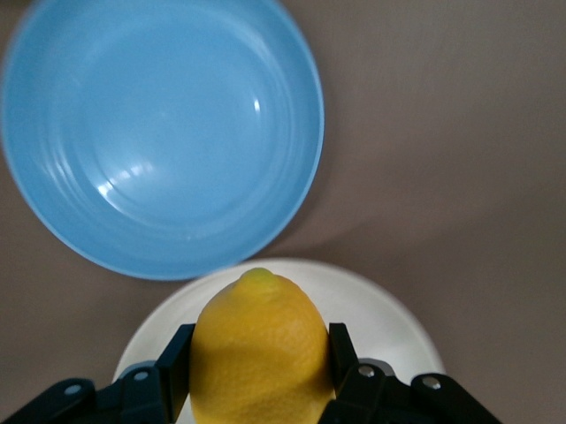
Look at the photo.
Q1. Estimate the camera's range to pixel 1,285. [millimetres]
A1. 243 mm

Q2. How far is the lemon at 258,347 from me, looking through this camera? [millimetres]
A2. 125 mm

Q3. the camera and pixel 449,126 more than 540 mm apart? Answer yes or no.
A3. no

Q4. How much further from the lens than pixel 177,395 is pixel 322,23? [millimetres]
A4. 104 mm

